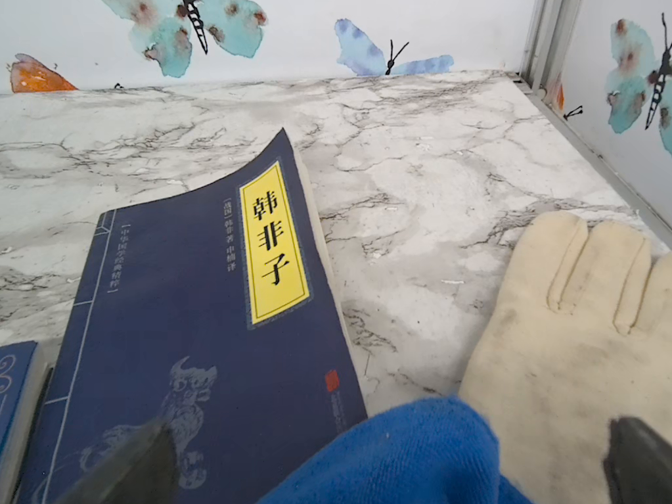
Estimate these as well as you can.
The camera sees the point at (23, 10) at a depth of 40.7 centimetres.
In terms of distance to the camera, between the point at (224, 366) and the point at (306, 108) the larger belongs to the point at (306, 108).
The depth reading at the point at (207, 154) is 34.5 centimetres.
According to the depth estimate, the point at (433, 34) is 45.5 centimetres from the camera.
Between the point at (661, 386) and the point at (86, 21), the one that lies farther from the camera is the point at (86, 21).
